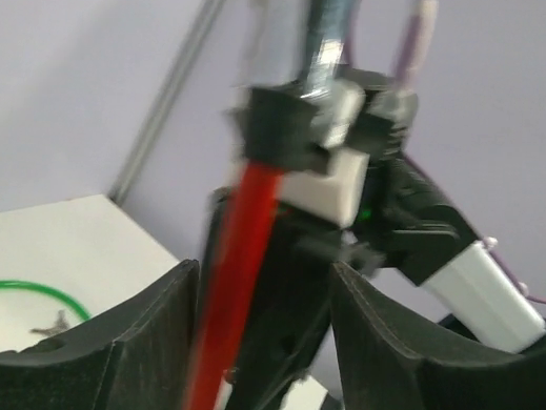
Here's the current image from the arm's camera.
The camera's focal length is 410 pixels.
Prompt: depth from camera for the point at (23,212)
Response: 79.8 cm.

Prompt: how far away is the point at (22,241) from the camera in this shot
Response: 73.8 cm.

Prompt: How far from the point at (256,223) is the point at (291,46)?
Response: 5.8 cm.

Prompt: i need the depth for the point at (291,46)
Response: 13.1 cm.

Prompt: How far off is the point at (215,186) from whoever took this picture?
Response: 95.8 cm.

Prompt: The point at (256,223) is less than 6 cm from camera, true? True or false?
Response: False.

